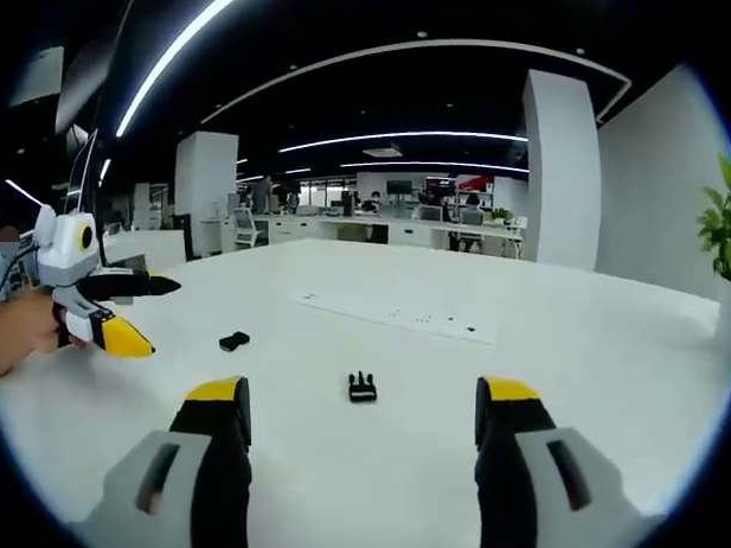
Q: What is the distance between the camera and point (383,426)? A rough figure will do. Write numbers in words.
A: fourteen centimetres
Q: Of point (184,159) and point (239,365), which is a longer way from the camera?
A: point (184,159)
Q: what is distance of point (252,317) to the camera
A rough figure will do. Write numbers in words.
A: twenty-nine centimetres
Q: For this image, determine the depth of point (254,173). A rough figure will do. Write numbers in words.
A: four hundred eighty-one centimetres
